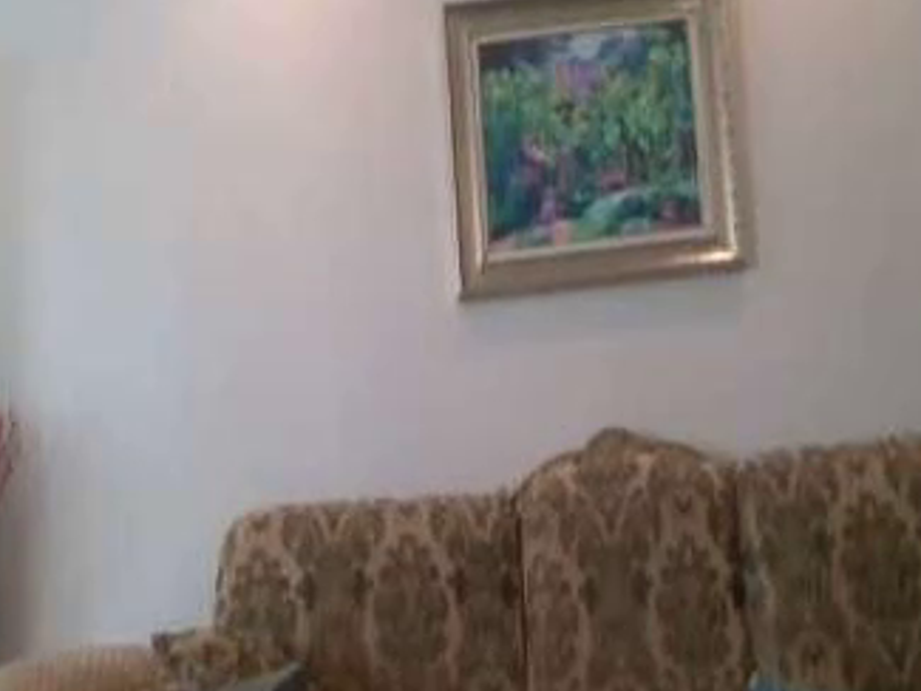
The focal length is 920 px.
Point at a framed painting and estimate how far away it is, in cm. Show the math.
Pixel: (593, 137)
Edge pixels: (456, 146), (733, 127)
Size in pixels = √((733 − 456)² + (146 − 127)²) = 278 px
True size ≈ 79.7 cm
Distance = focal length × true size ÷ size in pixels = 920 × 79.7 ÷ 278 = 263.8 cm
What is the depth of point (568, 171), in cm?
266.0
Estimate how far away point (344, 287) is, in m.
2.666
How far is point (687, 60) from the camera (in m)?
2.660
